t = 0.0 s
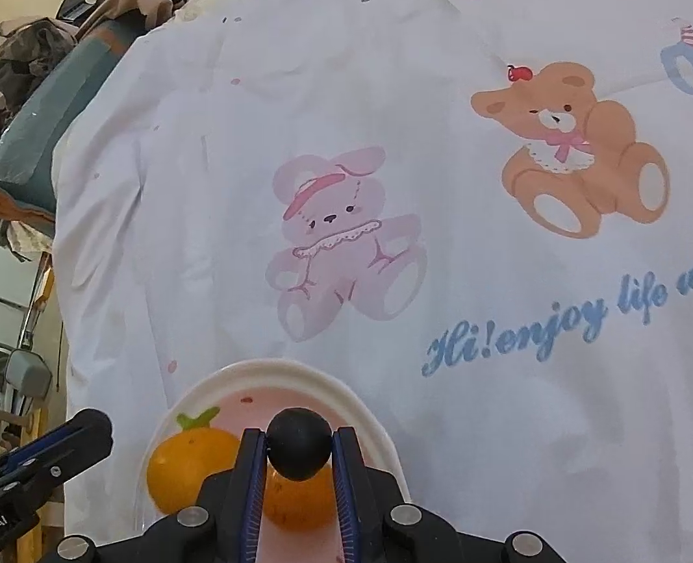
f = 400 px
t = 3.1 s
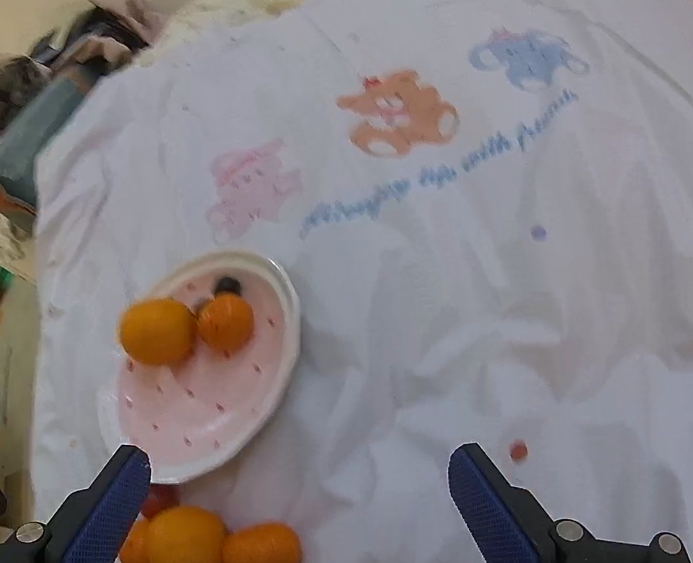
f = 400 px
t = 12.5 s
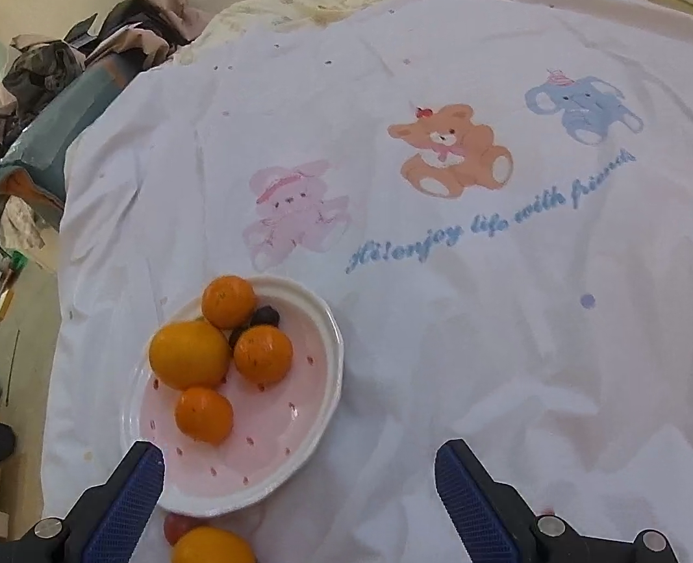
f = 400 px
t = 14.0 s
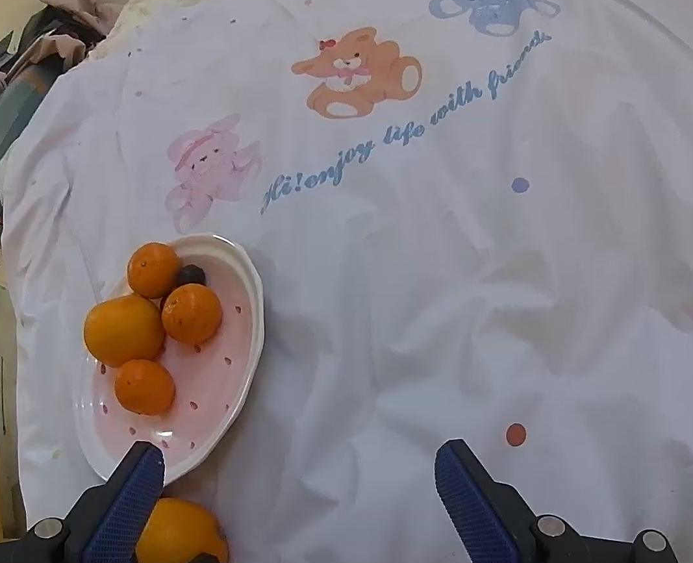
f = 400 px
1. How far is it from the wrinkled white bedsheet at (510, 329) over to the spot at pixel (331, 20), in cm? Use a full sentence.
The spot at pixel (331, 20) lies at a distance from the wrinkled white bedsheet at (510, 329) of about 39.0cm.
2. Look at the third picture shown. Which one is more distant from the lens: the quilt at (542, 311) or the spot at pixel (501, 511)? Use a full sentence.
Of the quilt at (542, 311) and the spot at pixel (501, 511), the more remote from the camera is the quilt at (542, 311).
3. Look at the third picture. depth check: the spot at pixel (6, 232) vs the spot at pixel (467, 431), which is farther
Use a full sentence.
When the spot at pixel (6, 232) and the spot at pixel (467, 431) are compared by camera distance, the farther is the spot at pixel (6, 232).
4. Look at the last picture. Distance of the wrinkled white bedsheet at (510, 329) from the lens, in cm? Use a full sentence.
Seen from the camera, the wrinkled white bedsheet at (510, 329) lies at a depth of 19.0cm.
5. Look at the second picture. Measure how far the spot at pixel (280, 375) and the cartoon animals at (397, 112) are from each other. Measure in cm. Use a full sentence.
The actual distance between the spot at pixel (280, 375) and the cartoon animals at (397, 112) is close to 27.3cm.
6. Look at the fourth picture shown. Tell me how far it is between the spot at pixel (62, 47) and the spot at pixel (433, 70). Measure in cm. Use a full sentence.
The spot at pixel (62, 47) and the spot at pixel (433, 70) sit about 91.5cm from each other.
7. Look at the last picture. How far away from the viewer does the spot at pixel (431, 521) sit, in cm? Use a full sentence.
The spot at pixel (431, 521) sits 15.6cm from the camera.
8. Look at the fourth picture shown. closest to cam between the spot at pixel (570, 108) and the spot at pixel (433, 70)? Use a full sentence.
Looking at the spot at pixel (570, 108) and the spot at pixel (433, 70), what sits nearer the lens is the spot at pixel (570, 108).
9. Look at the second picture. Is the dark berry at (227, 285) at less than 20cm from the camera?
No
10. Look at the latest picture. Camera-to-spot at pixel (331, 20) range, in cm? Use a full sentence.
The spot at pixel (331, 20) has a depth from the camera of 38.7cm.
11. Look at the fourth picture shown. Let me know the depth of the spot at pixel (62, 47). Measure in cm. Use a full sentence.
The camera is separated from the spot at pixel (62, 47) by 66.3cm.
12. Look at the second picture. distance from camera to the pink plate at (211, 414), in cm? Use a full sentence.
The pink plate at (211, 414) sits 27.3cm from the camera.
